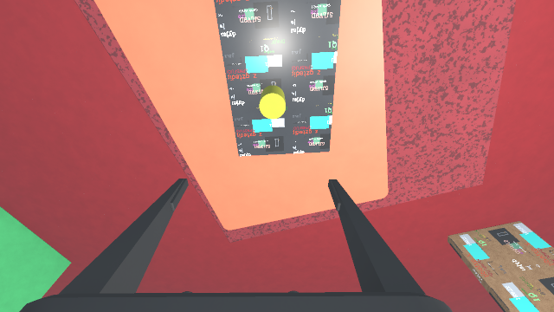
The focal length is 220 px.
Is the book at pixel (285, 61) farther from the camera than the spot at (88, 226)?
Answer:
nope
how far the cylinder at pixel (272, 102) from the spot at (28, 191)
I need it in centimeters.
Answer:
174.6 cm
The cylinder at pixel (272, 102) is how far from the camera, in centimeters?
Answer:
30.7 cm
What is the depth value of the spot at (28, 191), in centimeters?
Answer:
128.8 cm
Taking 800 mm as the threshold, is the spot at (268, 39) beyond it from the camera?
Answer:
nope
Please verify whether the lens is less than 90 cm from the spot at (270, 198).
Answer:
yep
